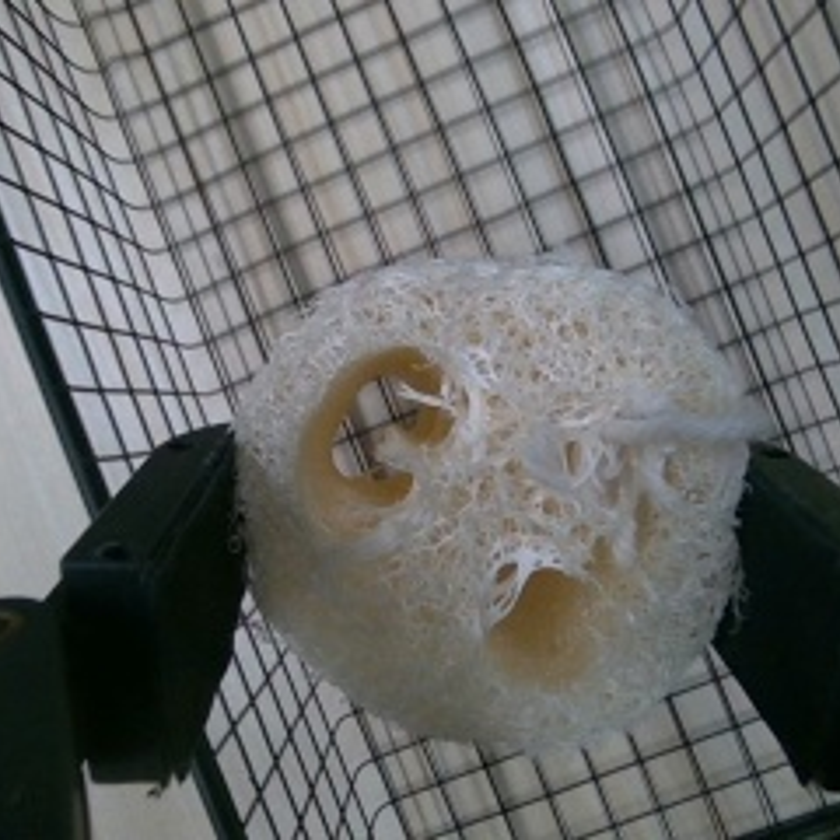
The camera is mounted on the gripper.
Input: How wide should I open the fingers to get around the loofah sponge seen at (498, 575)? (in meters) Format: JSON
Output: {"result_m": 0.058}
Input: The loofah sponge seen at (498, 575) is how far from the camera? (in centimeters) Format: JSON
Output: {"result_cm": 8.4}
